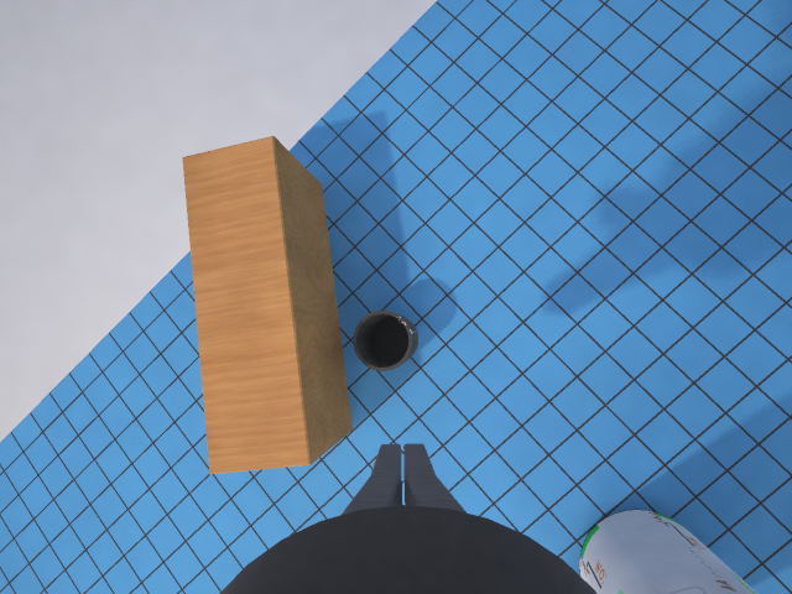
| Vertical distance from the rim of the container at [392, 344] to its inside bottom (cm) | 3 cm |
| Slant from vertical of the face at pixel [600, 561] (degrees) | 0 degrees |
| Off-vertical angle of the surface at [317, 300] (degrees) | 0 degrees |
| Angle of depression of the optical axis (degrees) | 79 degrees |
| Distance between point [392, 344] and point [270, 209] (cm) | 11 cm |
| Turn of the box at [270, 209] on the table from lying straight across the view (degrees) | 82 degrees |
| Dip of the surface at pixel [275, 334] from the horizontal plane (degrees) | 0 degrees |
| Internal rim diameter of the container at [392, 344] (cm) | 3 cm |
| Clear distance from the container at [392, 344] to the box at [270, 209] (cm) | 2 cm |
